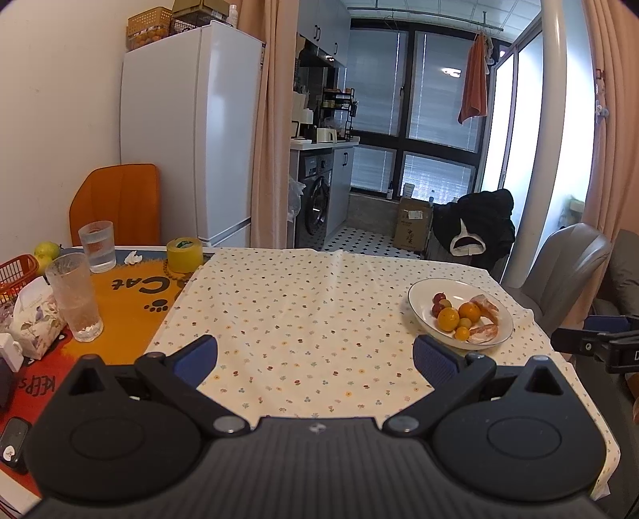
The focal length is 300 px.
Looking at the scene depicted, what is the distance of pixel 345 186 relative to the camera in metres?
2.784

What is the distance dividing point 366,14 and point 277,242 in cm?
256.5

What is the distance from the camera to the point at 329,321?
481 millimetres

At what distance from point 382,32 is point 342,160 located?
1560mm

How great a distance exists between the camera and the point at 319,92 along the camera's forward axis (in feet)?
8.679

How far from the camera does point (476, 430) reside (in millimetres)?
51

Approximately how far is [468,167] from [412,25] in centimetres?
158.9

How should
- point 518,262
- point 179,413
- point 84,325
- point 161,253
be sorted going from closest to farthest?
point 179,413 < point 84,325 < point 161,253 < point 518,262

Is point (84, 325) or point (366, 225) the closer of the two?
point (84, 325)

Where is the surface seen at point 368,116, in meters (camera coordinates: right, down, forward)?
(0.525, -1.543, 2.743)

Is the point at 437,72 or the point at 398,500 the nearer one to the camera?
the point at 398,500

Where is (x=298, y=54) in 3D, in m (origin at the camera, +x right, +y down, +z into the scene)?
(-0.112, -1.309, 1.490)

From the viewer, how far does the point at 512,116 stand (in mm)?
1556

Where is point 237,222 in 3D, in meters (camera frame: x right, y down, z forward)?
(-0.357, -0.197, 1.294)

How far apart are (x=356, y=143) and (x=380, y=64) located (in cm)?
94.3

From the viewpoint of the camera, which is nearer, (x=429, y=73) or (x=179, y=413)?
(x=179, y=413)

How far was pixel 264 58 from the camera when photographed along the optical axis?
1090 mm

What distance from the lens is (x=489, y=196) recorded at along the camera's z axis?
1.293m

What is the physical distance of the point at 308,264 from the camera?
2.160 feet

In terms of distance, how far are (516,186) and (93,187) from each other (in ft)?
7.388

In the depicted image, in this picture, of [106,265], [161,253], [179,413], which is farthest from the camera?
[161,253]

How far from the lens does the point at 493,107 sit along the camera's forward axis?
6.622 ft

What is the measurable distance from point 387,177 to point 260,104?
6.593 feet
